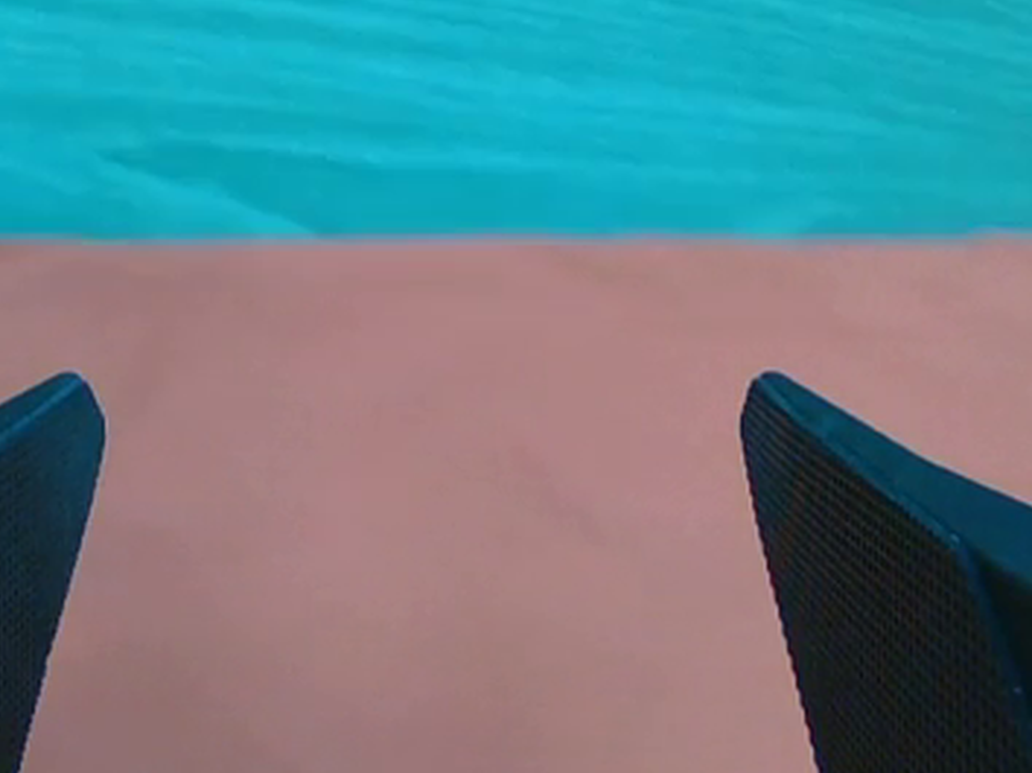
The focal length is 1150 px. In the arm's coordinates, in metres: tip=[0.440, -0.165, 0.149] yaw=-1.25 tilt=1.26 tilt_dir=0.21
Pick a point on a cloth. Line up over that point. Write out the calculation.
Cloth: at (418, 660)
Going straight down, the gripper lands at: (247, 528)
Gap right in the image: about 0.042 m
Gap up in the image: about -0.029 m
Image right, in the arm's axes = (cos(yaw), sin(yaw)) = (cos(-1.25), sin(-1.25)) = (0.315, -0.949)
Image up, in the arm's axes = (-sin(yaw), cos(yaw)) = (0.949, 0.315)
Move = gap right * image right + gap up * image up = 0.042 * (0.315, -0.949) + (-0.029) * (0.949, 0.315) = (-0.014, -0.049) m
Goal = tip + move = (0.440, -0.165) + (-0.014, -0.049) = (0.426, -0.214) m
Length of the move = sqrt((-0.014)^2 + (-0.049)^2) = 0.051 m
Already lined up (within 0.02 m)? 0.051 >= 0.02, so no
